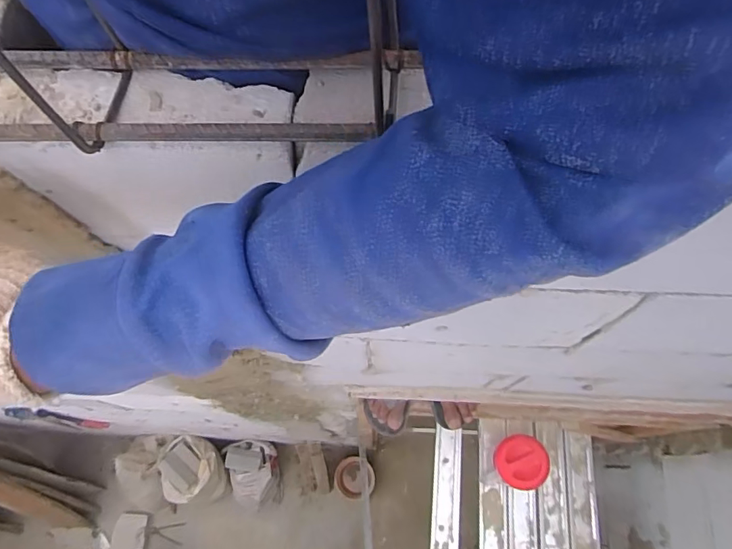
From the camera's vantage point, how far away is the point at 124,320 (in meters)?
0.203

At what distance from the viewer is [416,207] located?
0.167 metres

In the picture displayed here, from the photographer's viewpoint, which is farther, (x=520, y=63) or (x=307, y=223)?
(x=307, y=223)

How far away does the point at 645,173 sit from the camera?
0.142 m

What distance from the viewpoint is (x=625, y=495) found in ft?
5.289

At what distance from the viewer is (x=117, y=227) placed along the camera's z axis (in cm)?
36.6

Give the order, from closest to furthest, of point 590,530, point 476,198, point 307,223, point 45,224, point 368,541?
point 476,198 → point 307,223 → point 45,224 → point 590,530 → point 368,541

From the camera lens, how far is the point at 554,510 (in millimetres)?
1338

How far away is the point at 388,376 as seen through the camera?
2.766ft

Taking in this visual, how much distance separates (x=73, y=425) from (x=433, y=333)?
74.31 inches

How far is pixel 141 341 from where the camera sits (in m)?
0.203

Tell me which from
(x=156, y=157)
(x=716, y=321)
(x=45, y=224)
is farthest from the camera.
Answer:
(x=716, y=321)

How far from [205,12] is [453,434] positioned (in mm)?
1353

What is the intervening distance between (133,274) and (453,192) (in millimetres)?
141

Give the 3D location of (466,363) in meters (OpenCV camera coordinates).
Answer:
(0.149, 0.133, 0.737)

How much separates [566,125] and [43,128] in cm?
25.7

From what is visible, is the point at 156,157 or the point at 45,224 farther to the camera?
the point at 45,224

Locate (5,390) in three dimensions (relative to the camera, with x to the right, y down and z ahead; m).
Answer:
(-0.159, 0.051, 0.217)

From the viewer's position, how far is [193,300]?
200 millimetres

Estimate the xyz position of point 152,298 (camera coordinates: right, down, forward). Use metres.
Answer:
(-0.088, 0.010, 0.204)

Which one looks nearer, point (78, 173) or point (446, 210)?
point (446, 210)

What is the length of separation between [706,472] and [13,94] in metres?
1.580

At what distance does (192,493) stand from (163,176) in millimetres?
2551
